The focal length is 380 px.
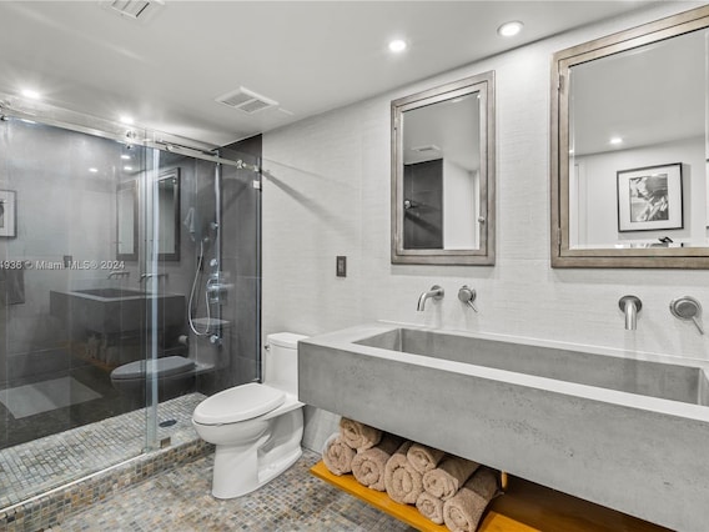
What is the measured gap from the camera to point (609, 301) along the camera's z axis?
4.69ft

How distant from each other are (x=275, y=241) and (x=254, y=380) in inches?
41.4

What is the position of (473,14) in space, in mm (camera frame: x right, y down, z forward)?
(462, -971, 1438)

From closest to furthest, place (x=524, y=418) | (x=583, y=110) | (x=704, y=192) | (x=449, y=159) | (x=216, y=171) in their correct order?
(x=524, y=418) < (x=704, y=192) < (x=583, y=110) < (x=449, y=159) < (x=216, y=171)

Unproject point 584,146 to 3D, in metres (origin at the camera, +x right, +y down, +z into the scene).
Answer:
(0.92, -0.48, 1.48)

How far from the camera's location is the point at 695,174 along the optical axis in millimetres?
1271

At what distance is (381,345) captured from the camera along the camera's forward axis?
1787 mm

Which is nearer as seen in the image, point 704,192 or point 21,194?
point 704,192

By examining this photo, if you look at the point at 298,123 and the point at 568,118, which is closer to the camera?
the point at 568,118

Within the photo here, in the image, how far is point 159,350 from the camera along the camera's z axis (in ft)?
8.21

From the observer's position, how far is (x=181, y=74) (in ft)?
6.38

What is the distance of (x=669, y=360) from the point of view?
129 centimetres

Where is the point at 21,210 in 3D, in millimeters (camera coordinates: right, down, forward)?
(-1712, -286, 1984)

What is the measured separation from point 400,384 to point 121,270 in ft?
6.32

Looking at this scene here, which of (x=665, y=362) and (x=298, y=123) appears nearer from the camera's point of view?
(x=665, y=362)

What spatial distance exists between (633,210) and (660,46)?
586 mm

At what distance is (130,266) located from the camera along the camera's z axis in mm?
2340

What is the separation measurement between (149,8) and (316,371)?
60.1 inches

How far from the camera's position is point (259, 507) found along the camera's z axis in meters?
1.88

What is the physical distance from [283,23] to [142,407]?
7.49ft

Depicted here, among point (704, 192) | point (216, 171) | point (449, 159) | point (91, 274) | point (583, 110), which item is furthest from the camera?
point (216, 171)

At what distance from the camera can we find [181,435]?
2376 millimetres

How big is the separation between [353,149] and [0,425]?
2.36 metres
